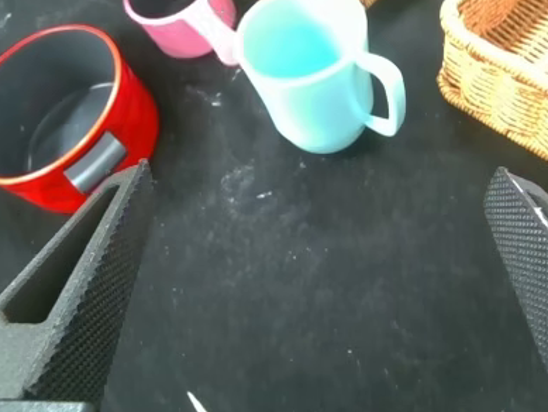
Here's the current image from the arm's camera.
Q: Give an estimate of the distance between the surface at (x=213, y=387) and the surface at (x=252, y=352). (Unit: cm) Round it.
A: 3cm
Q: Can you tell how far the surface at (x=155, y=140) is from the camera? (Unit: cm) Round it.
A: 39cm
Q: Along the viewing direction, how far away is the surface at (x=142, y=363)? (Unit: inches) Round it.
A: 13in
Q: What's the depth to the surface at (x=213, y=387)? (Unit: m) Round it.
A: 0.30m
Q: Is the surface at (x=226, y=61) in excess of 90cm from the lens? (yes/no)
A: No
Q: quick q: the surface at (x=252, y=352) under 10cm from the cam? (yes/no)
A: No
